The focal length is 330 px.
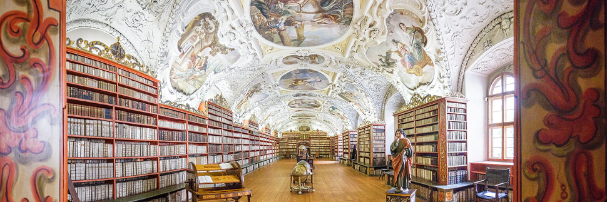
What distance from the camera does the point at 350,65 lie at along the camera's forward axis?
40.9 feet

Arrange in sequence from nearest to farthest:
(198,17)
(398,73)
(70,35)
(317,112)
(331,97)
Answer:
(70,35) < (198,17) < (398,73) < (331,97) < (317,112)

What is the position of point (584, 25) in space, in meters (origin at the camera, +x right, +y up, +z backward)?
(1.24, 0.33, -1.47)

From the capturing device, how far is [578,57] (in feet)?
4.91

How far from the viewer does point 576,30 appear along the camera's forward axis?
4.94ft

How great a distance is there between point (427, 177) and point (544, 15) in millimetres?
8706

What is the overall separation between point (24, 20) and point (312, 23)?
7890 millimetres

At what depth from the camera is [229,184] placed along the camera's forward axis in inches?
257

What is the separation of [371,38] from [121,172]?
22.9 feet

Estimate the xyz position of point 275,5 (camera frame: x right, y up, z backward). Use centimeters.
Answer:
(-67, 231, -805)

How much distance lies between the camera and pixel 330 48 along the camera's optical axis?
11227 millimetres

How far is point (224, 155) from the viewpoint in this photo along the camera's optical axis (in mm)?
13570

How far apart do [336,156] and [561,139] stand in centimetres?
3235

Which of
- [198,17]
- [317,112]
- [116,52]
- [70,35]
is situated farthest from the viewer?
[317,112]

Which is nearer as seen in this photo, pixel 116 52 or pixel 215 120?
pixel 116 52

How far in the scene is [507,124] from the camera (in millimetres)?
8234

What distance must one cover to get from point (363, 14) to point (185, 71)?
5.01m

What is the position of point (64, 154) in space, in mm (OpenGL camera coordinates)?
(-1315, -292, -1832)

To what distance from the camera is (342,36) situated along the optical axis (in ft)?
33.0

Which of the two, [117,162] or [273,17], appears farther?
[273,17]

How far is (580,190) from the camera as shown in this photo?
1.49 metres

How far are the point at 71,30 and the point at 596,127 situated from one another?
6.42 m

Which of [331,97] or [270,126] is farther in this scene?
[270,126]
